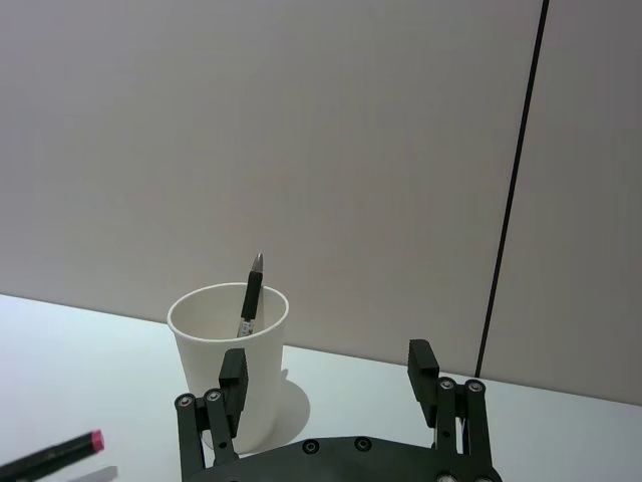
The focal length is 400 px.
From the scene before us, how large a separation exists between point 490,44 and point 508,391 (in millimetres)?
308

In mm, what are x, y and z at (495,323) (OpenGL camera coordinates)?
(169, -79, -376)

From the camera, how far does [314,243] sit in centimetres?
40.1

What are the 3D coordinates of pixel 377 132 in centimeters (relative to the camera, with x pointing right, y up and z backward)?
(5.2, 9.6, -34.8)

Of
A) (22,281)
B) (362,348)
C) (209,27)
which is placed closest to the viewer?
(209,27)

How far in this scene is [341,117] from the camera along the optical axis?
0.353 metres

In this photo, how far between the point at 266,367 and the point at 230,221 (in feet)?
0.602

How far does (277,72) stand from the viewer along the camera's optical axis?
0.354 meters

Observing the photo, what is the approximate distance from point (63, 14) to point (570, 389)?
24.23 inches

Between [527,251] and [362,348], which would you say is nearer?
[527,251]

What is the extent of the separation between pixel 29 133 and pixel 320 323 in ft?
1.296

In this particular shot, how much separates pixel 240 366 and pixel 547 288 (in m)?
0.308

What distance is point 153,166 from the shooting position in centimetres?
42.0

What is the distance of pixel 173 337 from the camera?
46.1cm

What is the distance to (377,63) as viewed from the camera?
0.330m

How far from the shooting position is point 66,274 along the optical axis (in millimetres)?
506

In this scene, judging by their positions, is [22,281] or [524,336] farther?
[22,281]

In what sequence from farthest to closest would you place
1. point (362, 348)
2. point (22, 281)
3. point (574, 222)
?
1. point (22, 281)
2. point (362, 348)
3. point (574, 222)

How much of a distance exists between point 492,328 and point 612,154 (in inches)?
7.09

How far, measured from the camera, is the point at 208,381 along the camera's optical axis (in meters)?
0.269

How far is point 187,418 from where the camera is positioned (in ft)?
0.434

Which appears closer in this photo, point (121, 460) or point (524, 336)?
point (121, 460)

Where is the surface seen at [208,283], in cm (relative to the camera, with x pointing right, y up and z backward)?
(-12.7, -4.8, -45.4)
